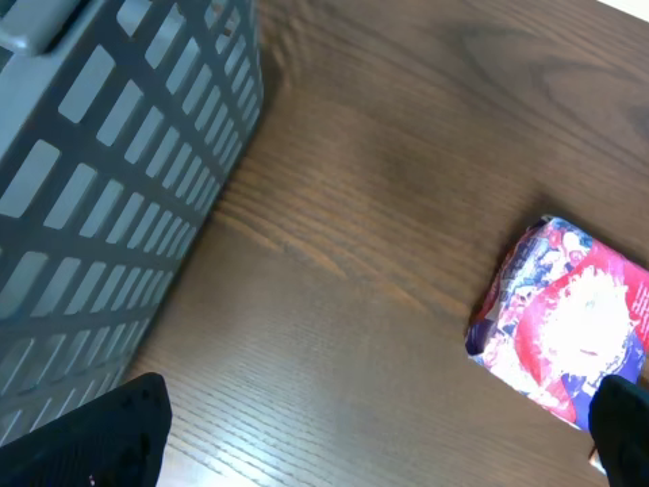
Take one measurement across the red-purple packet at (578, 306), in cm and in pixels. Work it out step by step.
Real size: about 13.0 cm
Endpoints: (526, 394), (612, 250)
Size in pixels = sqrt((612 - 526)^2 + (394 - 250)^2) = 168 px
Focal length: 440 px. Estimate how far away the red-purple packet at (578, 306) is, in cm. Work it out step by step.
Depth = focal length * real size / size in pixels = 440 * 13.0 / 168 = 34.0 cm
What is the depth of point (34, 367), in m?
0.191
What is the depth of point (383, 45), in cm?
41.7
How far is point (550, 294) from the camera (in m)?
0.326
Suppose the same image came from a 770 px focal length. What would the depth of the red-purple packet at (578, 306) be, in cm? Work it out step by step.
Depth = focal length * real size / size in pixels = 770 * 13.0 / 168 = 59.6 cm
